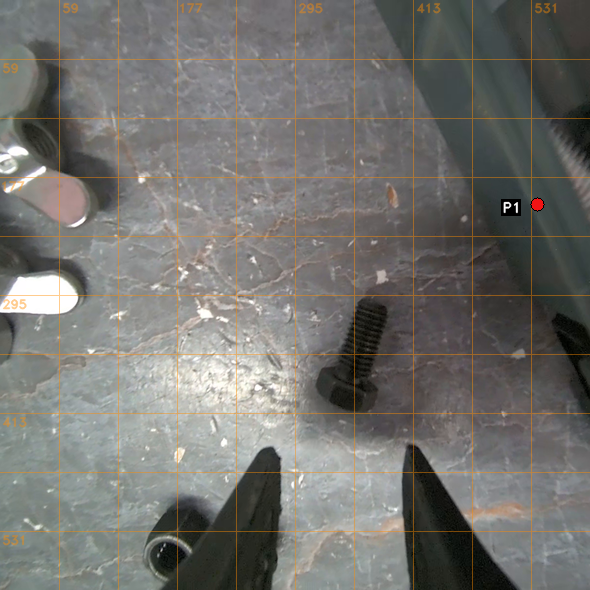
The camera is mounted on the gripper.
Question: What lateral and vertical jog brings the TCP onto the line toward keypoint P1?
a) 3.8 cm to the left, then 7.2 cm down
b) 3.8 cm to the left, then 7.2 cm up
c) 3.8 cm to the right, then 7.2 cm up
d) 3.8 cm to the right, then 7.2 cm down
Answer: c)

